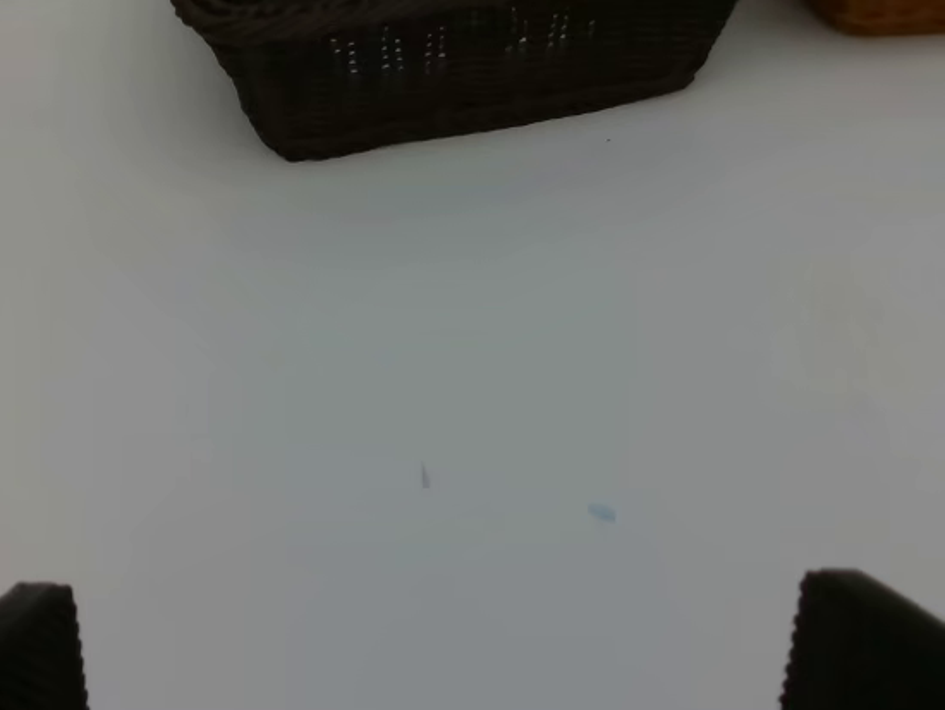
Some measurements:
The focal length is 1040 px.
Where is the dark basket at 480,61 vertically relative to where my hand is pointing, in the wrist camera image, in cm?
up by 1.0 cm
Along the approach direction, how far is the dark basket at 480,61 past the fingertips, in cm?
41.6 cm
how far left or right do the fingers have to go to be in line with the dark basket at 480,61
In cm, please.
right by 3.5 cm
